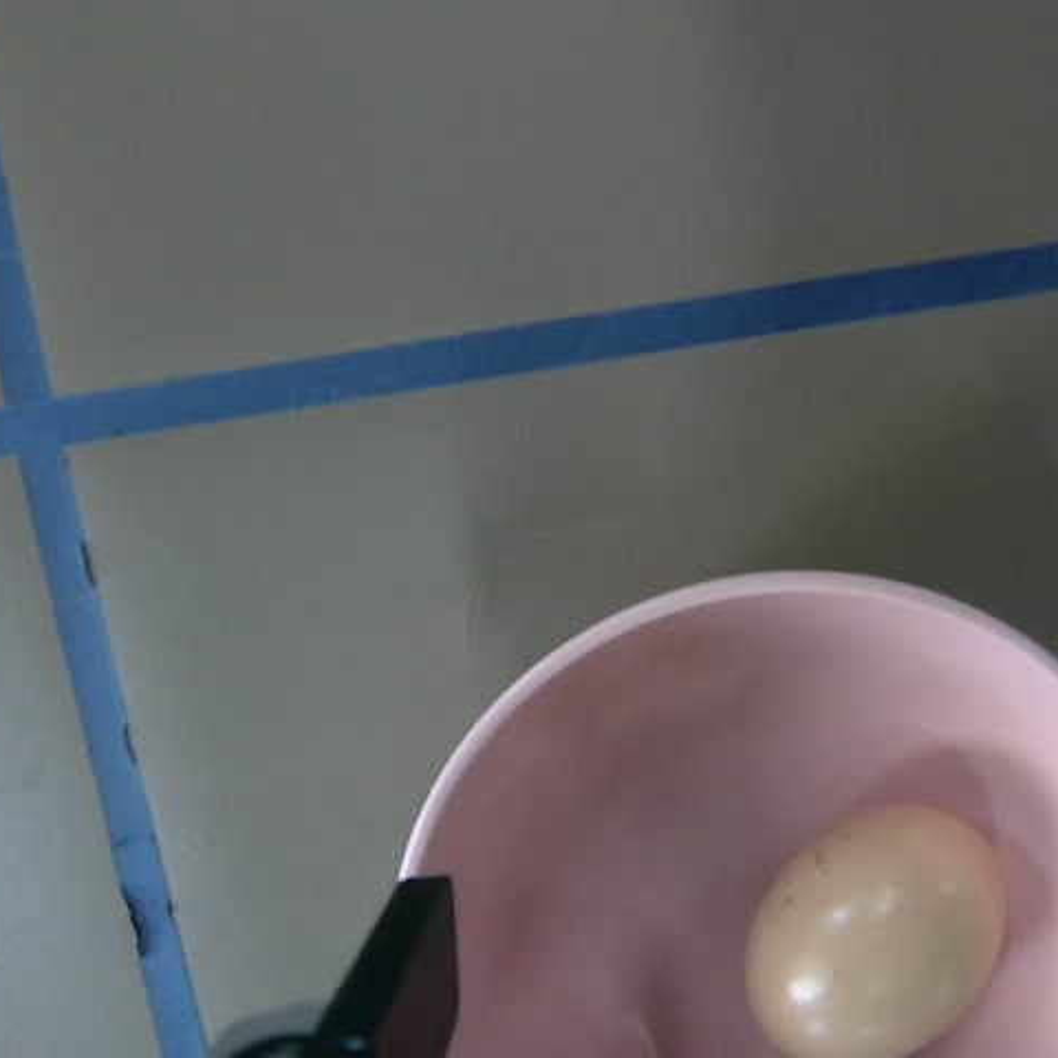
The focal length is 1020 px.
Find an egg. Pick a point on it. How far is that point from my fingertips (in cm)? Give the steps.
Where the fingertips would meet: at (759, 898), depth ≈ 16.0 cm
Egg: at (878, 926), depth ≈ 19.1 cm
Ahead = object depth − fingertip depth = 19.1 − 16.0 = 3.1 cm
Right of the fingertips ≈ 2.5 cm
Down from the fingertips ≈ 1.7 cm
Total distance = √(ahead² + right² + down²) = √(3.1² + 2.5² + 1.7²) = 4.3 cm
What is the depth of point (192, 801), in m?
0.220
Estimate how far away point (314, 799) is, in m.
0.220
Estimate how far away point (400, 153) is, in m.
0.203
